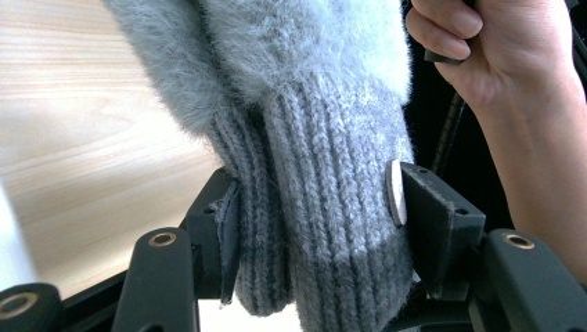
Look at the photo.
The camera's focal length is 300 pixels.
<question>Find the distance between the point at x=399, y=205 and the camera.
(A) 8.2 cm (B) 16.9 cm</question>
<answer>A</answer>
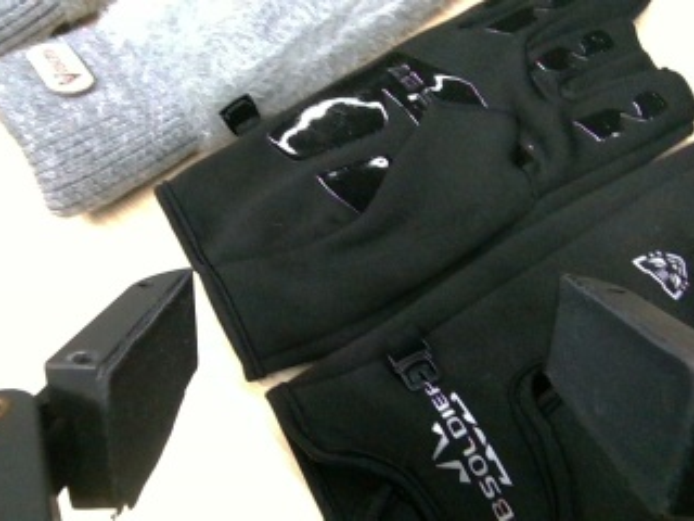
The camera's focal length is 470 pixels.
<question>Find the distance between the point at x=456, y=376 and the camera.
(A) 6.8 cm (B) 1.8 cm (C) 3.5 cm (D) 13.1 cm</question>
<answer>D</answer>
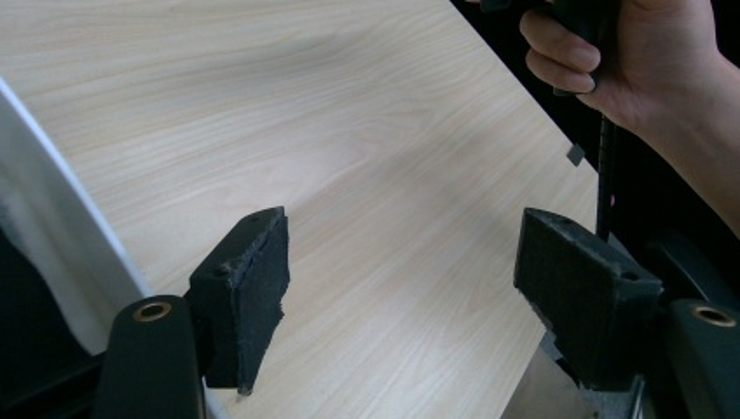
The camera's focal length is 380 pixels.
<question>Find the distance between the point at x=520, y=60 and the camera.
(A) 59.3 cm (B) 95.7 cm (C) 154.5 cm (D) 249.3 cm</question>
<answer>A</answer>
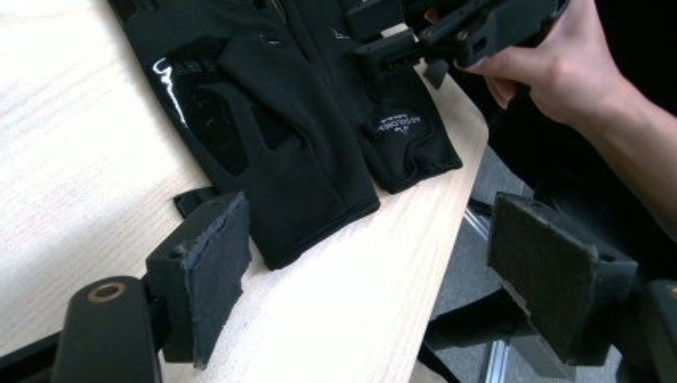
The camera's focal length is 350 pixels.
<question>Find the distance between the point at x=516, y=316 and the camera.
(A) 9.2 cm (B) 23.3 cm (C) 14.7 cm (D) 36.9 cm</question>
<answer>D</answer>
